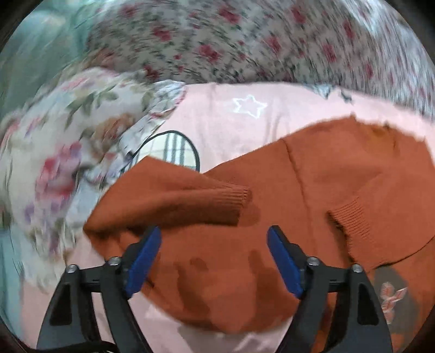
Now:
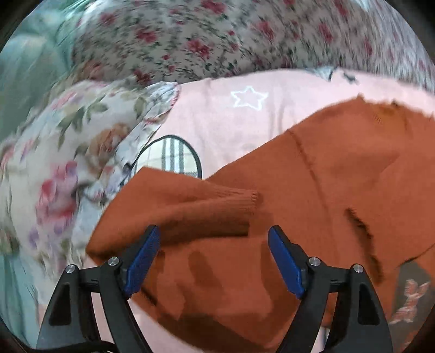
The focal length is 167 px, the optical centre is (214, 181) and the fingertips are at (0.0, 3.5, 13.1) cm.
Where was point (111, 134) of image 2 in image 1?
[117, 122]
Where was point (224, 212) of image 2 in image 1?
[218, 203]
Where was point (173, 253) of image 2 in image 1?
[170, 235]
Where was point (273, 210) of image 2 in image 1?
[261, 206]
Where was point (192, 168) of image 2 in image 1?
[191, 162]
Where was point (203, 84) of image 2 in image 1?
[208, 88]
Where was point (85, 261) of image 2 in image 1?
[80, 239]
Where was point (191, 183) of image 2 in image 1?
[190, 175]
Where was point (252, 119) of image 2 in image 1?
[250, 126]
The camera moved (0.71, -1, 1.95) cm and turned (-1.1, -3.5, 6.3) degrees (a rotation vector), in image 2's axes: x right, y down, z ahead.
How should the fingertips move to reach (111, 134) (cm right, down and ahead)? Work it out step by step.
Same point in image 1: (117, 122)
Lens distortion: significant, but it mostly cancels in the depth
Without the rotation = (117, 122) rotated by (1.1, 3.5, -6.3) degrees = (124, 131)
Disparity in x = 124 - 111 = 13 px
Pixels from centre = 124 - 214 = -90 px
Depth = (focal length × move right - pixels from centre × move ahead) / disparity = (167 × 0.71 - (-90) × 1.95) / 13 = (118.57 - (-175.5)) / 13 = 294.07 / 13 = 22.6 cm
Right of the camera ≈ -16.6 cm
Down from the camera ≈ -7.6 cm
Offset = (right, down, depth) - fingertips = (-16.6, -7.6, 22.6) - (0.0, 3.5, 13.1) = (-16.6, -11.1, 9.5) cm
Between the fingers? no
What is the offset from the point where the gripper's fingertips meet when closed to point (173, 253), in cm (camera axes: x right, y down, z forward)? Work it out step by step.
Same point in image 1: (170, 235)
Lens distortion: too large to triangulate
Estimated depth ≈ 14.0 cm
Right of the camera ≈ -3.7 cm
Down from the camera ≈ 6.6 cm
Offset = (right, down, depth) - fingertips = (-3.7, 6.6, 14.0) - (0.0, 3.5, 13.1) = (-3.7, 3.1, 0.9) cm
Between the fingers? no
